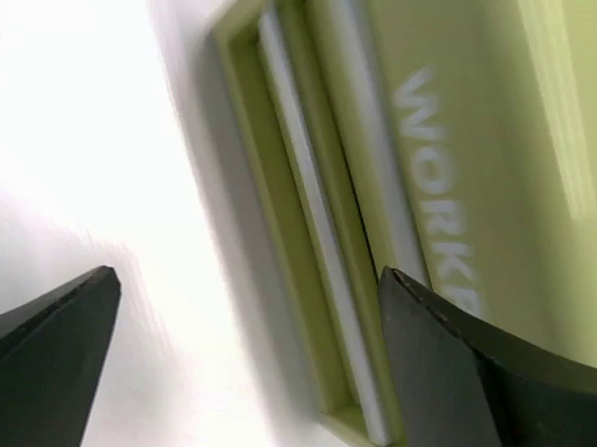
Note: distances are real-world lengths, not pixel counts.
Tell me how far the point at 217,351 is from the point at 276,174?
0.390ft

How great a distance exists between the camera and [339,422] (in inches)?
13.05

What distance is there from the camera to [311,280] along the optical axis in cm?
32.8

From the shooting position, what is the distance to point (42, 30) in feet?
0.893

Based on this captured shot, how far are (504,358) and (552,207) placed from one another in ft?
0.294

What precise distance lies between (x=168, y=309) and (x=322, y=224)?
0.110 meters

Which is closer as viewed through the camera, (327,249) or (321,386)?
(327,249)

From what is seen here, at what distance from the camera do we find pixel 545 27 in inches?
5.95

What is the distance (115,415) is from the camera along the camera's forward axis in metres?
0.286

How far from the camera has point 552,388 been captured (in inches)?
2.60

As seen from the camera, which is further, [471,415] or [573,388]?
[471,415]

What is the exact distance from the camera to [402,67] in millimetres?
180

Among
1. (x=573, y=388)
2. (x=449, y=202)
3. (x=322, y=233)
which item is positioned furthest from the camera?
(x=322, y=233)

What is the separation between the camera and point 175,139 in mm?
306

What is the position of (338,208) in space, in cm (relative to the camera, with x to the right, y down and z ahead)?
(2.0, -0.8, 26.5)

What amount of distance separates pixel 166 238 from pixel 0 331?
0.213m

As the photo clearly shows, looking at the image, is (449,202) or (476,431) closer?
(476,431)

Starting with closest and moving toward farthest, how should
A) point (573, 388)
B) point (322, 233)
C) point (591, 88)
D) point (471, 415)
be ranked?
point (573, 388)
point (471, 415)
point (591, 88)
point (322, 233)

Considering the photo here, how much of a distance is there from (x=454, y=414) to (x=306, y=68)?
19.4cm

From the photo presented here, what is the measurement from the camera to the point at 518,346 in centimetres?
9.2

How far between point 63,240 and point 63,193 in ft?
0.088

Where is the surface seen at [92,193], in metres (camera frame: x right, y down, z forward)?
(-0.119, -0.017, 0.283)

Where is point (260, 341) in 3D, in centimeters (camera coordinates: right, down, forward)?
(-2.6, 7.8, 33.0)
